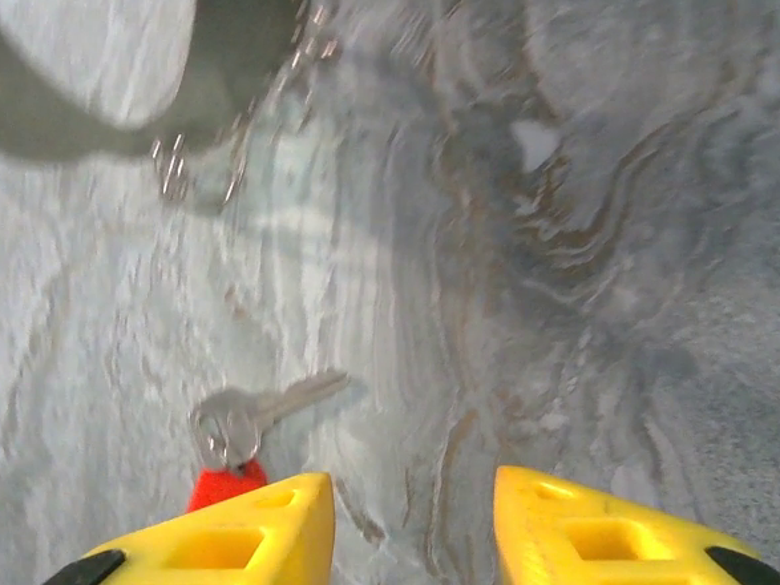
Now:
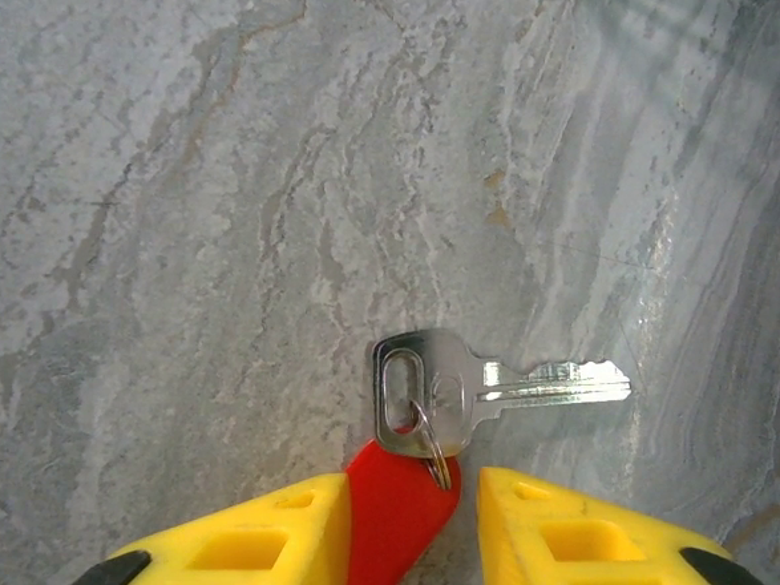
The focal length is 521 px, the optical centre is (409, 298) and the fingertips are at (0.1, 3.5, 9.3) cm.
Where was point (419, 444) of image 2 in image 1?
[231, 459]
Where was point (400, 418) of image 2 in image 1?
[217, 448]
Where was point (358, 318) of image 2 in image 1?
[177, 400]
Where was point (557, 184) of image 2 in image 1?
[267, 280]
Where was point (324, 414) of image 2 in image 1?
[174, 464]
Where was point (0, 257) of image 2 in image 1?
out of view
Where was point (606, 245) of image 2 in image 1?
[307, 303]
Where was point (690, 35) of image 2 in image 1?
[314, 175]
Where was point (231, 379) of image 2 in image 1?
[114, 464]
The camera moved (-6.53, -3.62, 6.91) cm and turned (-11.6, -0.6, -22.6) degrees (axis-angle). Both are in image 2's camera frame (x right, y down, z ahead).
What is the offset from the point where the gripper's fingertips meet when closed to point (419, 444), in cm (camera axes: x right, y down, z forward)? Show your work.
Match in image 1: (231, 459)
Lens distortion: small
Corrected for the turn = (231, 459) rotated by (11.6, 0.6, 22.6) degrees = (215, 275)
Shift in x = 215 − 419 = -204 px
Pixels from centre = 215 − 409 = -194 px
Depth = (focal length × move right − pixels from centre × move ahead) / shift = (521 × (-6.53) − (-194) × 6.91) / (-204) = (-3402.13 − (-1340.54)) / (-204) = -2061.59 / (-204) = 10.1 cm
Right of the camera = (x − centre x) × depth / focal length = (419 − 409) × 10.1 / 521 = 0.2 cm
Down from the camera = (y − centre y) × depth / focal length = (444 − 298) × 10.1 / 521 = 2.8 cm
Offset = (right, down, depth) − fingertips = (0.2, 2.8, 10.1) − (0.1, 3.5, 9.3) = (0.1, -0.7, 0.8) cm
If I closed now, would that point be between the fingertips? maybe
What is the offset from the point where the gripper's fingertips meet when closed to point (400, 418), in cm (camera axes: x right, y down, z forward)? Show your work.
Match in image 1: (217, 448)
Lens distortion: small
Corrected for the turn = (217, 448) rotated by (11.6, 0.6, 22.6) degrees = (206, 260)
Shift in x = 206 − 400 = -194 px
Pixels from centre = 206 − 409 = -203 px
Depth = (focal length × move right − pixels from centre × move ahead) / shift = (521 × (-6.53) − (-203) × 6.91) / (-194) = (-3402.13 − (-1402.73)) / (-194) = -1999.4 / (-194) = 10.3 cm
Right of the camera = (x − centre x) × depth / focal length = (400 − 409) × 10.3 / 521 = -0.2 cm
Down from the camera = (y − centre y) × depth / focal length = (418 − 298) × 10.3 / 521 = 2.4 cm
Offset = (right, down, depth) − fingertips = (-0.2, 2.4, 10.3) − (0.1, 3.5, 9.3) = (-0.3, -1.1, 1.0) cm
If I closed now, would that point be between the fingertips? maybe
